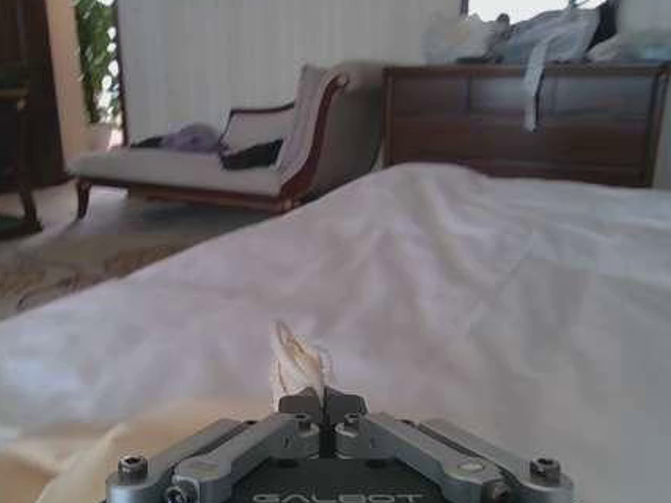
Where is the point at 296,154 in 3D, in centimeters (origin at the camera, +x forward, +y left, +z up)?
(296.4, 19.3, 46.4)

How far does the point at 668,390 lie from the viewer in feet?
1.534

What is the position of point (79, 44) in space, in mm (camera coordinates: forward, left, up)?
(4933, 2112, 1709)

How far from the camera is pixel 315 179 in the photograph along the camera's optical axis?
296.4cm

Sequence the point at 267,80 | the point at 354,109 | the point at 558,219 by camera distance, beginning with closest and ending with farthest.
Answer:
the point at 558,219 < the point at 354,109 < the point at 267,80

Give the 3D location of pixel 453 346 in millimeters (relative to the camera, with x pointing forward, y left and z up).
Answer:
(513, -96, -78)

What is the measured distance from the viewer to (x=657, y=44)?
2479 millimetres

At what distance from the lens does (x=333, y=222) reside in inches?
38.30

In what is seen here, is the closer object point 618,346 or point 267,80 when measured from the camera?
point 618,346

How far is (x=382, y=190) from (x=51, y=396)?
838 millimetres

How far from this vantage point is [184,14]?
154.27 inches

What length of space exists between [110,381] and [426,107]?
260.8 centimetres

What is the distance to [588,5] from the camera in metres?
2.903

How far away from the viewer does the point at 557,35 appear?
2.617 metres

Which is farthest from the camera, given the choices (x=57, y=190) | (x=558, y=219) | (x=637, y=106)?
(x=57, y=190)

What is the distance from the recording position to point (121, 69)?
4.257 m

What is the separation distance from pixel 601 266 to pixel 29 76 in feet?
15.817

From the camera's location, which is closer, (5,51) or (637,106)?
(637,106)

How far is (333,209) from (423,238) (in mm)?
218

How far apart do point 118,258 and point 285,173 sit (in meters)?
0.907

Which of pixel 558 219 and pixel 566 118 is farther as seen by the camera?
pixel 566 118

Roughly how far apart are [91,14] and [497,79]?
3613 mm

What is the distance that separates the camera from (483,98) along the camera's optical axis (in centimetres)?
276.4
